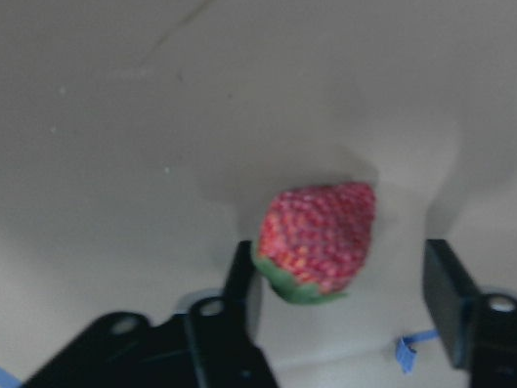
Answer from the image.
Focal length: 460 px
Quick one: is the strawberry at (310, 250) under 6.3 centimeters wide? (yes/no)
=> Yes
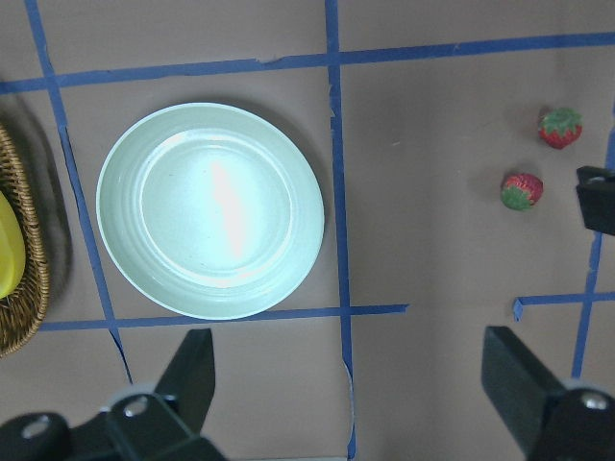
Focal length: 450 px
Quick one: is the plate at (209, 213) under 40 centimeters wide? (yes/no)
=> Yes
